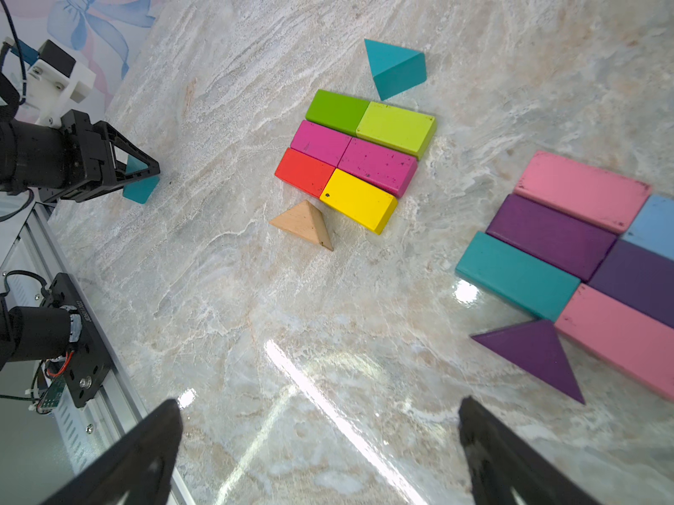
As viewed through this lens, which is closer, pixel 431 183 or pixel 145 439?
pixel 145 439

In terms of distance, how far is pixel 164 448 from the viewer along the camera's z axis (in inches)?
3.21

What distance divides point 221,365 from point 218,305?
0.057 meters

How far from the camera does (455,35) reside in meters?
0.250

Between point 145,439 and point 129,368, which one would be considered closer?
point 145,439

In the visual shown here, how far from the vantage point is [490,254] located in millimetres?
194

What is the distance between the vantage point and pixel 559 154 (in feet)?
0.666

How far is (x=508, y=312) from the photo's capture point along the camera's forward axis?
196mm

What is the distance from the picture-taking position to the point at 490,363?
19.4 cm

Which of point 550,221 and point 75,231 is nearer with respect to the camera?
point 550,221

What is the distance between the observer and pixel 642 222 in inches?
6.62

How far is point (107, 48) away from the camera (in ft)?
1.600

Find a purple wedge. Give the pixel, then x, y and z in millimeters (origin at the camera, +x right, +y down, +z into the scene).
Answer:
(536,353), at (111, 52, 163)

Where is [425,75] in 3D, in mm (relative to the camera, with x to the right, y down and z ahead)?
(75, -142, 246)

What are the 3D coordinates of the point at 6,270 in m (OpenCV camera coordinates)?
(-0.618, 0.032, 0.499)

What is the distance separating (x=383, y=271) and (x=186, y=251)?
234 mm

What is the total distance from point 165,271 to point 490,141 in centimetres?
35.8

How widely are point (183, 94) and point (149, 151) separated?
9.0cm
